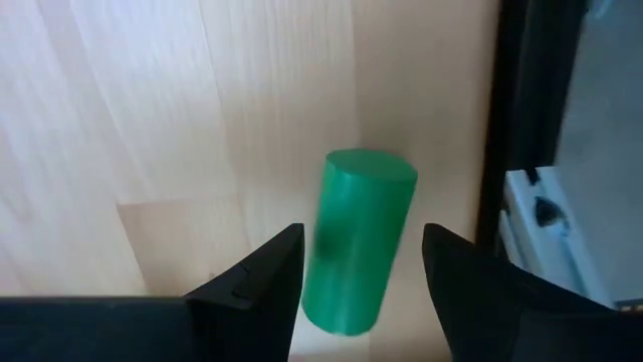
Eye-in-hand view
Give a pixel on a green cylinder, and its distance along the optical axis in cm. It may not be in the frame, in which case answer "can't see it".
[367, 201], 9.8 cm
